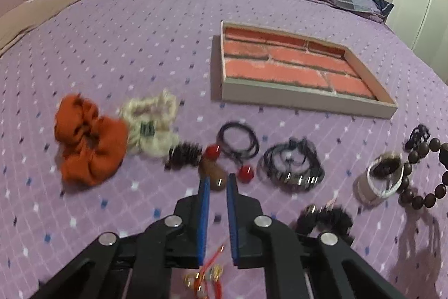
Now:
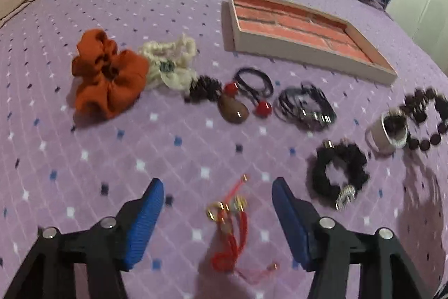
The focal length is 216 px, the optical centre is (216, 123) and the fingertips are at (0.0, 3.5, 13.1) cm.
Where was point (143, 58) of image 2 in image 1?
[122, 123]
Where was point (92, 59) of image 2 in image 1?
[70, 130]
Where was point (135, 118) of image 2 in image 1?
[117, 186]
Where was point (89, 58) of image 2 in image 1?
[67, 130]
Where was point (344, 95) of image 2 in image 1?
[338, 142]
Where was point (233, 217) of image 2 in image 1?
[209, 284]
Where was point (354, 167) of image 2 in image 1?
[338, 230]
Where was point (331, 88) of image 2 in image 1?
[323, 135]
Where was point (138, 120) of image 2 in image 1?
[120, 189]
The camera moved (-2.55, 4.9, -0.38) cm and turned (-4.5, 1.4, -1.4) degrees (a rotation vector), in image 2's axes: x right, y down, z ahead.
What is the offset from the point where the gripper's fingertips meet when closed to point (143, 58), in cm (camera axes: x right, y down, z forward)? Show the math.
Match in image 1: (122, 123)
Lens distortion: too large to triangulate
Depth ≈ 20.3 cm
Right of the camera ≈ -7.4 cm
Down from the camera ≈ -6.6 cm
From the fingertips = (right, down, depth) − fingertips = (-7.4, -6.6, 20.3) − (0.0, 3.5, 13.1) = (-7.4, -10.1, 7.2) cm
Between the fingers? no
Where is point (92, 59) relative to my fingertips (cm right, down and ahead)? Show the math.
Match in image 1: (70, 130)
Lens distortion: too large to triangulate
Depth ≈ 16.4 cm
Right of the camera ≈ -11.1 cm
Down from the camera ≈ -5.7 cm
From the fingertips = (right, down, depth) − fingertips = (-11.1, -5.7, 16.4) − (0.0, 3.5, 13.1) = (-11.1, -9.2, 3.3) cm
Between the fingers? no
